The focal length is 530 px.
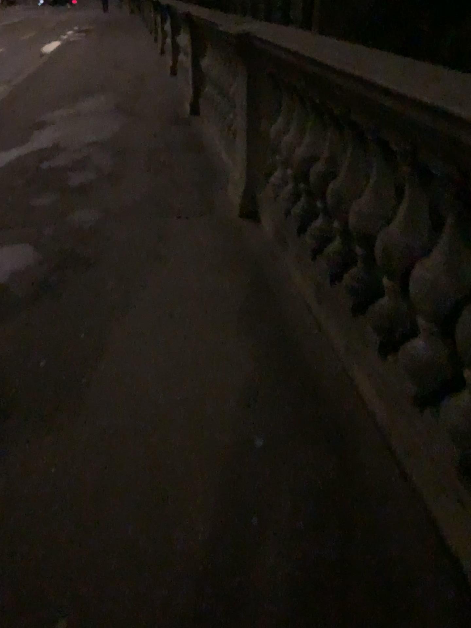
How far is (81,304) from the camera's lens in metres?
2.53

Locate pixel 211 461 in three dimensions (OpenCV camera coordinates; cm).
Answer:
(-7, 49, 167)

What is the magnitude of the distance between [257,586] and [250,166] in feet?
8.40

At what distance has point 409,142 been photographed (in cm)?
151

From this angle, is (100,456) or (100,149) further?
(100,149)

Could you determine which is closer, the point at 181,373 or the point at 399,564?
the point at 399,564

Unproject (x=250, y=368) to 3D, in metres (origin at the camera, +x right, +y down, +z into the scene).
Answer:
(0.06, 0.24, 2.08)

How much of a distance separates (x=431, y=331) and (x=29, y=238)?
2565mm

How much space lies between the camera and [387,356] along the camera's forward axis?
1.74m

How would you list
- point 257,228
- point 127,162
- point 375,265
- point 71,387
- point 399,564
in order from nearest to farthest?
1. point 399,564
2. point 375,265
3. point 71,387
4. point 257,228
5. point 127,162

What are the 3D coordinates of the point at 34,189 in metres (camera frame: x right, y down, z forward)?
(-1.53, -0.91, 4.02)

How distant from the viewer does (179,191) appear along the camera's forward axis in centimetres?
395

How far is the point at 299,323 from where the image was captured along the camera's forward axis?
235cm

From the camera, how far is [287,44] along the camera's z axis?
230 cm

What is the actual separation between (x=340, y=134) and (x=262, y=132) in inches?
42.6

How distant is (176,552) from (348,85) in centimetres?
146

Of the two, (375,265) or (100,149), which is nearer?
(375,265)

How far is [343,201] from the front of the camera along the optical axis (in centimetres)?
219

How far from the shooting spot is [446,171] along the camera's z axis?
138 cm

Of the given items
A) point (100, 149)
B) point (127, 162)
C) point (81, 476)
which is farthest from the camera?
point (100, 149)

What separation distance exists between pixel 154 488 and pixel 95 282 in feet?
4.61

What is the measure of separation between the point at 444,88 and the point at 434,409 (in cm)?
84

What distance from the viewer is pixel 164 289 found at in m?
2.63
